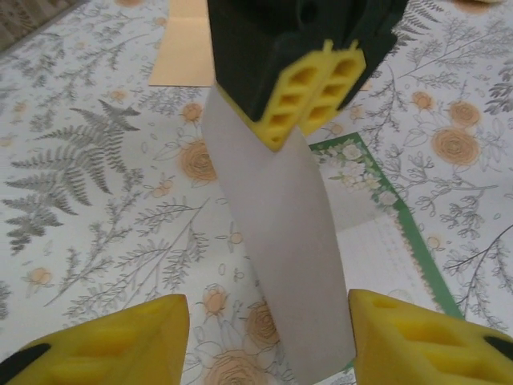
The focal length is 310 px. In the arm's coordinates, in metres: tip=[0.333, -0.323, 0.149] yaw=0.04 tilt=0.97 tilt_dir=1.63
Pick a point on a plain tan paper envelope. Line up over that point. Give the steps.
Plain tan paper envelope: pixel (184, 63)
Going straight down, the gripper lands at: (270, 342)
Offset right in the image ~ -0.083 m
Offset up in the image ~ 0.266 m
Image right, in the arm's axes = (cos(yaw), sin(yaw)) = (cos(0.04), sin(0.04)) = (0.999, 0.040)
Image up, in the arm's axes = (-sin(yaw), cos(yaw)) = (-0.040, 0.999)
Move = offset right * image right + offset up * image up = -0.083 * (0.999, 0.040) + 0.266 * (-0.040, 0.999) = (-0.094, 0.262) m
Target = tip + move = (0.333, -0.323) + (-0.094, 0.262) = (0.239, -0.061) m
Distance to move = sqrt((-0.094)**2 + 0.262**2) = 0.278 m
Lined up already (within 0.02 m)? 0.278 >= 0.02, so no
